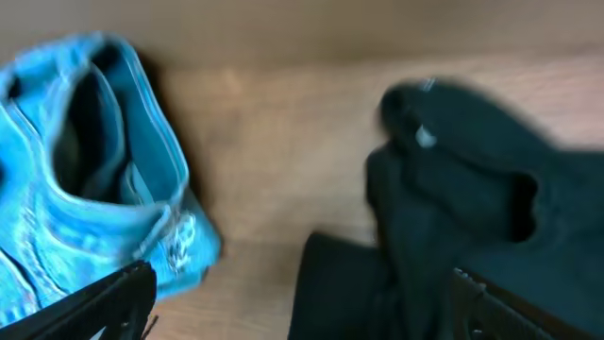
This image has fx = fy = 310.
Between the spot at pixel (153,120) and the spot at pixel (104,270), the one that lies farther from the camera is the spot at pixel (153,120).
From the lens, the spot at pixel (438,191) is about 248 mm away.
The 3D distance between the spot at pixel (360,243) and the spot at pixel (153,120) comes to 209 mm.
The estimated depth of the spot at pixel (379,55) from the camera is 259 mm.
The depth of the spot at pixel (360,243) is 254 mm.
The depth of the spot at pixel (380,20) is 216 mm.
